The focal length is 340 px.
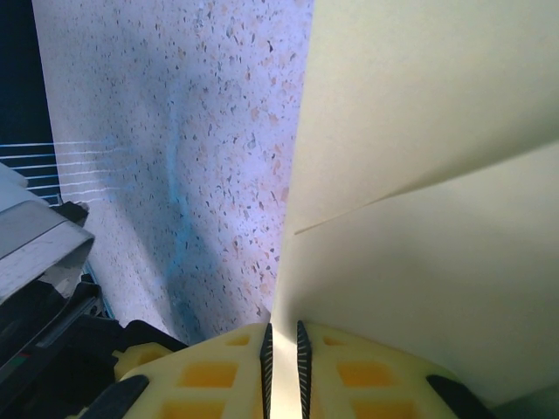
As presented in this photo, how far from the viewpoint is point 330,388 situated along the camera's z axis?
0.059 m

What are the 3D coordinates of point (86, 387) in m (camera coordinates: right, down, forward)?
(-0.079, 0.071, 0.138)

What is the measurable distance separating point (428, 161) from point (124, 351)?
13.7 cm

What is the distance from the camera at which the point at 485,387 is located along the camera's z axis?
60mm

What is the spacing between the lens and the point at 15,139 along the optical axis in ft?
1.663

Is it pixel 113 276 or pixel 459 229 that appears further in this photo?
pixel 113 276

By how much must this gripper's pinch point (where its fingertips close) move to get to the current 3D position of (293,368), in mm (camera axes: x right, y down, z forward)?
(2, 13, 11)

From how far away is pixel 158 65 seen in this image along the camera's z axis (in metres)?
0.152

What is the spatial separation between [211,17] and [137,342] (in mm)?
131

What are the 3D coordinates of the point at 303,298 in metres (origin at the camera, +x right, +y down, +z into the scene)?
(0.006, 0.024, 0.094)

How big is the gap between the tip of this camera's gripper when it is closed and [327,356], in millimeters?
25

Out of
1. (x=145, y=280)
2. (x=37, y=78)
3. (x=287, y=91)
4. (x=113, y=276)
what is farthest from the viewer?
(x=37, y=78)

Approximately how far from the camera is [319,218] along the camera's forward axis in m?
0.087

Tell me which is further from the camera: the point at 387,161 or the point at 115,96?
the point at 115,96

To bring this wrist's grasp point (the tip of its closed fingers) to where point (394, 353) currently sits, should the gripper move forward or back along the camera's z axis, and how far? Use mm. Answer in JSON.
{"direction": "back", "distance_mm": 22}

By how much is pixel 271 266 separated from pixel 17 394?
0.096 m

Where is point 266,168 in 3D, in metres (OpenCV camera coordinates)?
(-0.004, -0.013, 0.102)

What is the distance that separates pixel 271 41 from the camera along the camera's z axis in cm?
9.1

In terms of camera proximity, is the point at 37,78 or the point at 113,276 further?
the point at 37,78

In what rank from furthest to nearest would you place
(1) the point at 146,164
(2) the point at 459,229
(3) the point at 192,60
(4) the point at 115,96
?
1. (4) the point at 115,96
2. (1) the point at 146,164
3. (3) the point at 192,60
4. (2) the point at 459,229

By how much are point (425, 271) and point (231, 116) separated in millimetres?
78

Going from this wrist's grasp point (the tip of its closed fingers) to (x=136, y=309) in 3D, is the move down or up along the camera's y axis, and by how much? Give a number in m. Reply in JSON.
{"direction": "down", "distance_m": 0.042}

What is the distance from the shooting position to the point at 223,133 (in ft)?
0.388

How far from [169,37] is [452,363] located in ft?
0.482

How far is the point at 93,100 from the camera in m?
0.264

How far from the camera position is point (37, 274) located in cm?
9.0

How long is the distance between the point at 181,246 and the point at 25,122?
49.0 centimetres
